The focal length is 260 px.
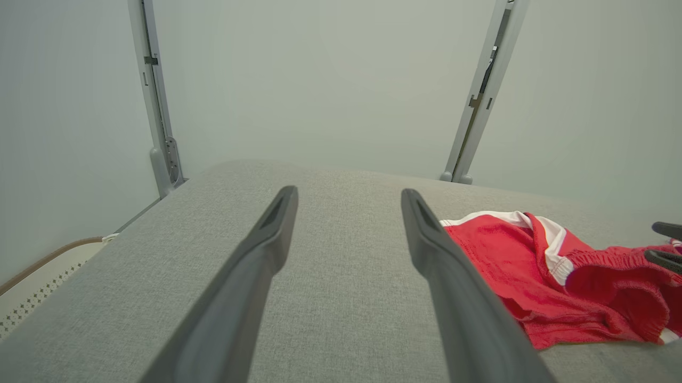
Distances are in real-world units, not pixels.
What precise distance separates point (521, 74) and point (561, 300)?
73.4 cm

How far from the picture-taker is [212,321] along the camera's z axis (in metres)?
0.06

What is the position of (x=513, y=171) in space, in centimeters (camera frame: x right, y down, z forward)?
(59.4, -4.0, 88.3)

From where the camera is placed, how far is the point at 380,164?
0.91 metres

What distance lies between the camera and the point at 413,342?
227mm

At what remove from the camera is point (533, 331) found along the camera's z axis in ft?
0.77

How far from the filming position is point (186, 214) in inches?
14.04

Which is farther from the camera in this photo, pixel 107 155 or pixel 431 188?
pixel 107 155

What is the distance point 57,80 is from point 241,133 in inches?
18.45

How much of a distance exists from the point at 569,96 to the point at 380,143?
1.916ft

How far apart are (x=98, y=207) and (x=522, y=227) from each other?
0.89 m

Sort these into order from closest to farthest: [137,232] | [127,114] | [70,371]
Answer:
[70,371]
[137,232]
[127,114]

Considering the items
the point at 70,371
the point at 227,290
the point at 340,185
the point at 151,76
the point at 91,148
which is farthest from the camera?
the point at 151,76

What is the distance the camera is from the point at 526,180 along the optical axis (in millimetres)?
891

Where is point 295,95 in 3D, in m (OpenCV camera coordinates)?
(-0.143, -0.281, 0.827)

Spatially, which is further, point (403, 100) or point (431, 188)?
point (403, 100)

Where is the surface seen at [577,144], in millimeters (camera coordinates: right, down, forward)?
(768, -126, 815)

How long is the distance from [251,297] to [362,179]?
0.43m

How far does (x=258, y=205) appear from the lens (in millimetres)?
381

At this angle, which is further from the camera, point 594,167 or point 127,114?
point 594,167

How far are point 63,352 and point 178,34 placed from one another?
86.2 centimetres

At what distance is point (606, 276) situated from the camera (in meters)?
0.25

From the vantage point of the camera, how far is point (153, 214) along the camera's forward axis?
0.36 metres
